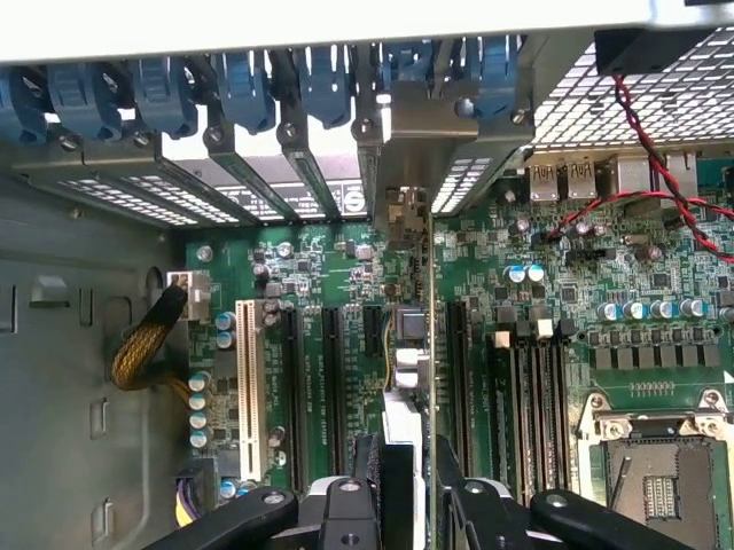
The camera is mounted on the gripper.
Input: is pixel x=356, y=300 nearer to camera compared to pixel x=479, y=497
Output: no
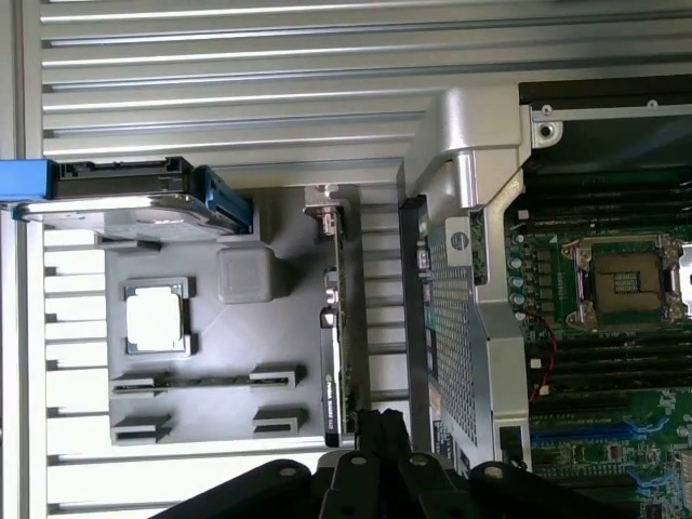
Input: is pixel x=377, y=38 nearer to camera compared to pixel x=102, y=222
Output: no
